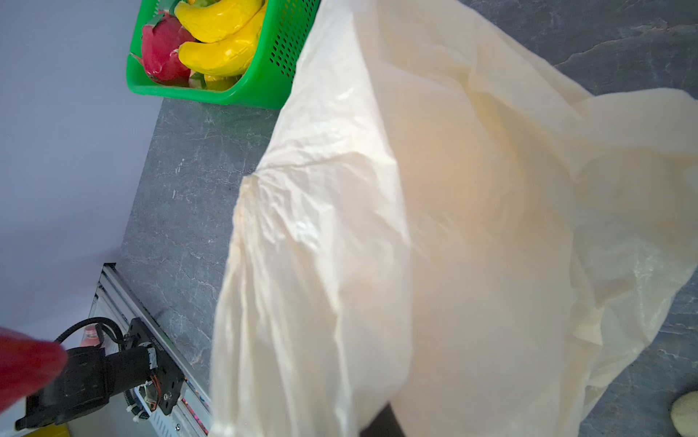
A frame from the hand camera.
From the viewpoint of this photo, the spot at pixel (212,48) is 0.322 m away.
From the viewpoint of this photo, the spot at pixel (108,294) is 0.595 m away.
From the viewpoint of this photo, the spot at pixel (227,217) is 0.415 m away.
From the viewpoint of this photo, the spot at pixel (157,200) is 0.540 m away.
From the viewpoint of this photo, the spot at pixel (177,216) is 0.491 m away.
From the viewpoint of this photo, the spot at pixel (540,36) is 0.234 m away.
